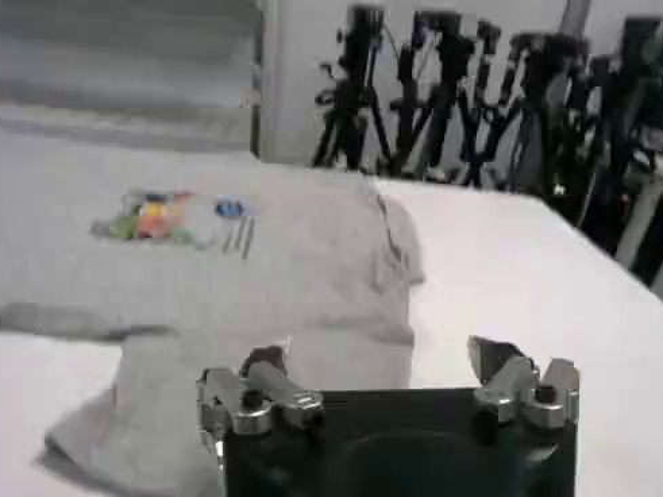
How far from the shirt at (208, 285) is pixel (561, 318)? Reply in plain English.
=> Pixel (561, 318) and the shirt at (208, 285) sit about 0.31 m from each other.
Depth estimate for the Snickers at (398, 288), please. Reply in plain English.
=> I'd need a view that shows the Snickers, and this one doesn't.
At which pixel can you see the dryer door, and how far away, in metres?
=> I don't see any dryer door in this image.
